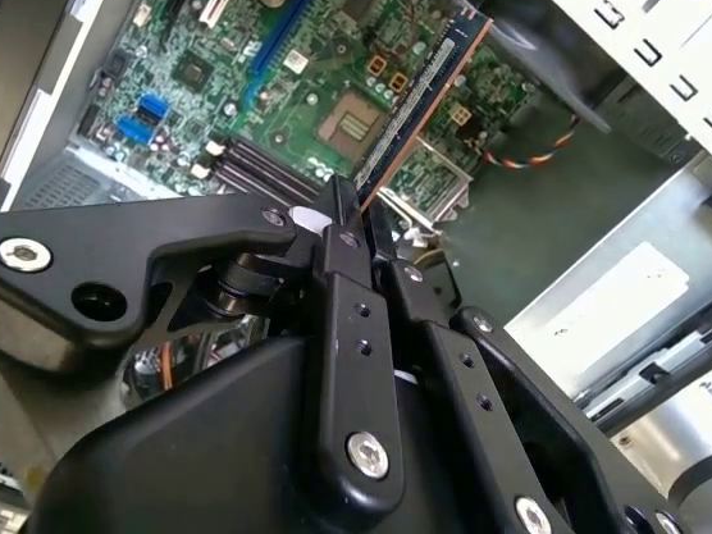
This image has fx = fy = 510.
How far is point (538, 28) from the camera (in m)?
0.194
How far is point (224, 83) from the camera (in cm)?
34.2
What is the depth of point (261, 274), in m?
0.103
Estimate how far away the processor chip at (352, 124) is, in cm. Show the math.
Physical size ≈ 4.1 cm
Edge pixels: (335, 148), (370, 102)
Apparent size = sqrt((370 - 335)^2 + (148 - 102)^2) = 58 px
Distance from the camera = focal length * physical size / apparent size = 510 * 4.1 / 58 = 36.1 cm
